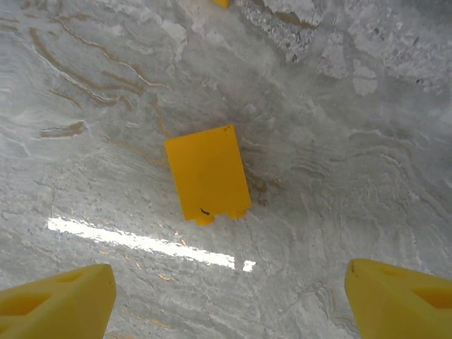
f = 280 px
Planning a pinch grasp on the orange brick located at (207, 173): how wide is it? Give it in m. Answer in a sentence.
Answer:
The real-world width of the orange brick located at (207, 173) is close to 0.032 meters.
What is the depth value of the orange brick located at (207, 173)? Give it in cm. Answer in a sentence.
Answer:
In this image, the depth of the orange brick located at (207, 173) is roughly 12.3 centimeters.
